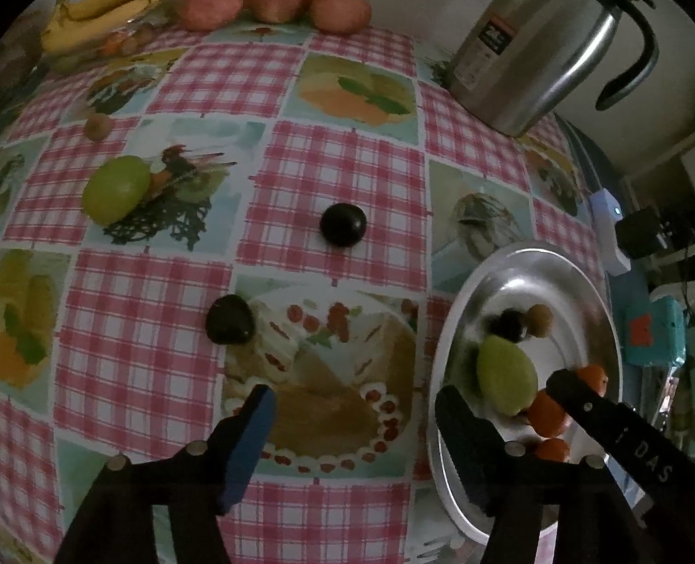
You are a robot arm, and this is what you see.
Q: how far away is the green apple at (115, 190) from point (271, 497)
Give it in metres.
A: 0.20 metres
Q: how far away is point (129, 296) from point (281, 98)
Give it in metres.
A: 0.19 metres
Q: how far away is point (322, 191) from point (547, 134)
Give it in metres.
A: 0.35 metres
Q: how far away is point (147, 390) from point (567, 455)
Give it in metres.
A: 0.29 metres
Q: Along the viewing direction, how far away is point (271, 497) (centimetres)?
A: 13 centimetres
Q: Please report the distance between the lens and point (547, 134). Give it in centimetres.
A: 31 centimetres
